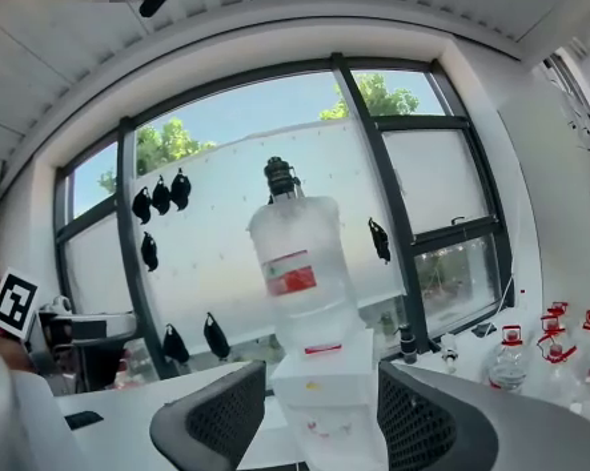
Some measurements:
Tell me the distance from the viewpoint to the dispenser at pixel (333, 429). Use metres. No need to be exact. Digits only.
0.44
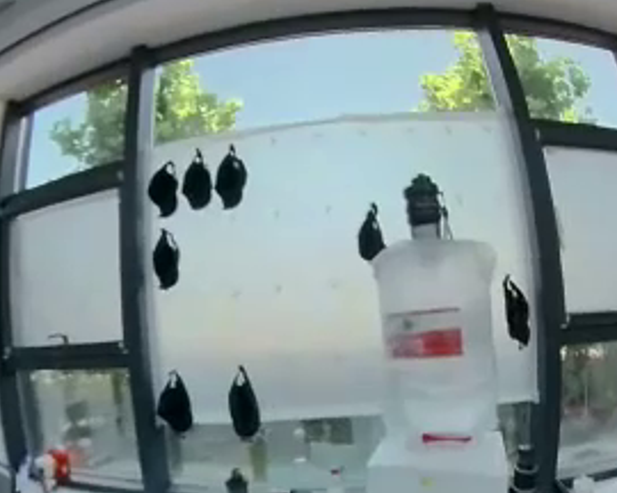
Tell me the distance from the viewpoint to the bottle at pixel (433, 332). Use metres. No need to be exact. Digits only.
0.67
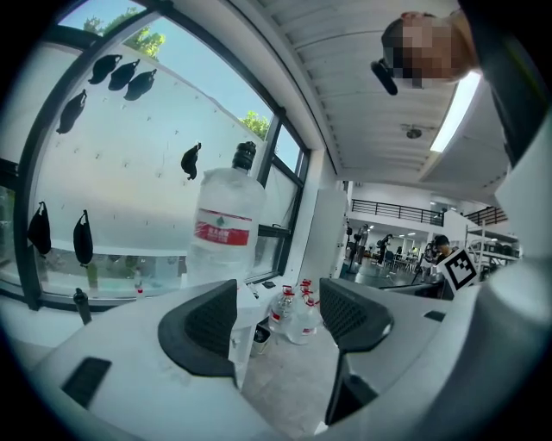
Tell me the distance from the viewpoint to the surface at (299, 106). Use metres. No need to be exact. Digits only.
1.25
